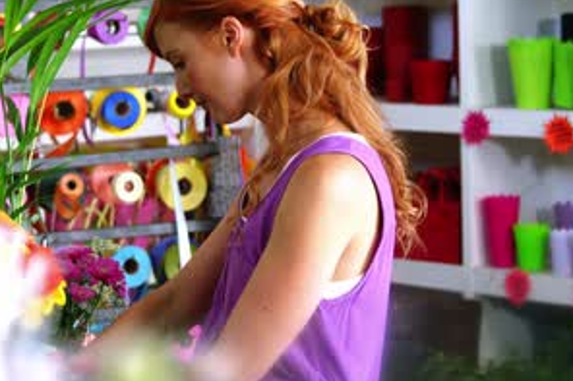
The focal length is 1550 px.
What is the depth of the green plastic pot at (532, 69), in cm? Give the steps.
Edge pixels: (529, 37), (529, 109)
Real size ≈ 15.5 cm
Apparent size = 109 − 37 = 72 px
Distance from the camera = focal length × real size / apparent size = 1550 × 15.5 / 72 = 333.7 cm
